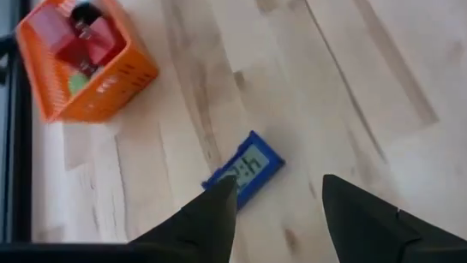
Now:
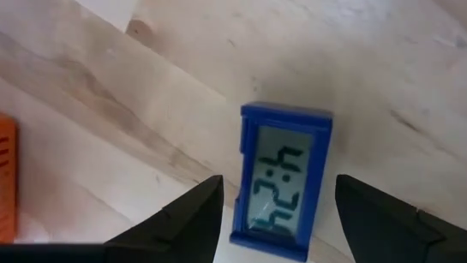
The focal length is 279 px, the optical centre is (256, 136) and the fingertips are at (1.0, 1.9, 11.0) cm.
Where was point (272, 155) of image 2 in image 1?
[247, 159]
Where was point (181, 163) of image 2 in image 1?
[209, 139]
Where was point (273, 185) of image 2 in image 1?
[239, 172]
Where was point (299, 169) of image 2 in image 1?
[254, 173]
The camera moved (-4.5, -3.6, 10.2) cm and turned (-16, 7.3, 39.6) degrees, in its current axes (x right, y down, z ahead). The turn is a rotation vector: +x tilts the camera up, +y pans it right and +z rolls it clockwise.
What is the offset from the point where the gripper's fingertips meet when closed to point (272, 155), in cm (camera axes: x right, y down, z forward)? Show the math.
Match in image 1: (247, 159)
Lens distortion: small
With the camera's turn undone = (247, 159) rotated by (16, -7.3, -39.6) degrees = (204, 99)
Parallax in x = 204 - 272 = -68 px
Pixels from centre = 204 - 256 = -52 px
Depth = (focal length * move right - pixels from centre * move ahead) / parallax = (279 * (-4.5) - (-52) * 10.2) / (-68) = (-1255.5 - (-530.4)) / (-68) = -725.1 / (-68) = 10.7 cm
Right of the camera = (x - centre x) * depth / focal length = (272 - 256) * 10.7 / 279 = 0.6 cm
Down from the camera = (y - centre y) * depth / focal length = (155 - 136) * 10.7 / 279 = 0.7 cm
From the fingertips = (right, down, depth) - fingertips = (0.6, 0.7, 10.7) - (1.0, 1.9, 11.0) = (-0.4, -1.2, -0.3) cm
Is that point where the fingertips would close? maybe
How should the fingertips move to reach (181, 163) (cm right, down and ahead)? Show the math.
Match in image 1: (209, 139)
Lens distortion: small
With the camera's turn undone = (209, 139) rotated by (16, -7.3, -39.6) degrees = (160, 108)
Parallax in y = 108 - 163 = -55 px
Pixels from centre = 108 - 136 = -28 px
Depth = (focal length * move down - pixels from centre * move ahead) / parallax = (279 * (-3.6) - (-28) * 10.2) / (-55) = (-1004.4 - (-285.6)) / (-55) = -718.8 / (-55) = 13.1 cm
Right of the camera = (x - centre x) * depth / focal length = (181 - 256) * 13.1 / 279 = -3.5 cm
Down from the camera = (y - centre y) * depth / focal length = (163 - 136) * 13.1 / 279 = 1.3 cm
From the fingertips = (right, down, depth) - fingertips = (-3.5, 1.3, 13.1) - (1.0, 1.9, 11.0) = (-4.5, -0.6, 2.1) cm
Is that point where the fingertips would close? no
